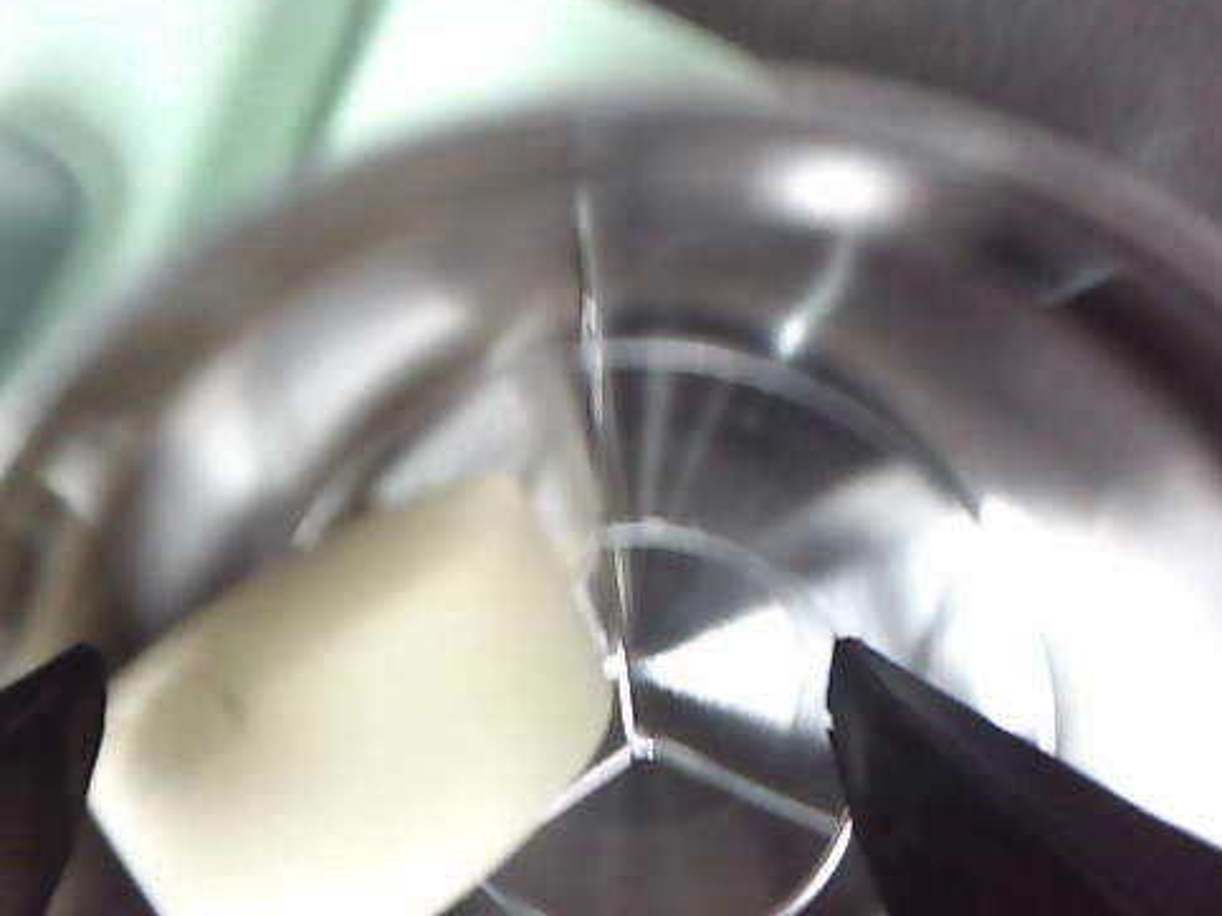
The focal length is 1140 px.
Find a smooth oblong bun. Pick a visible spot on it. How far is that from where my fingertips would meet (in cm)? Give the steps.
Where the fingertips would meet: pixel (474, 680), depth: about 12.3 cm
Smooth oblong bun: pixel (355, 730), depth: about 11.8 cm
Ahead = object depth - fingertip depth = 11.8 - 12.3 = -0.5 cm
Right of the fingertips: about -1.2 cm
Down from the fingertips: about 0.4 cm
Total distance = sqrt(ahead^2 + right^2 + down^2) = sqrt((-0.5)^2 + (-1.2)^2 + 0.4^2) = 1.4 cm
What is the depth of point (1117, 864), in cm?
7.8
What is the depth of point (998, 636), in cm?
14.3
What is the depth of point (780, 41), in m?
0.229
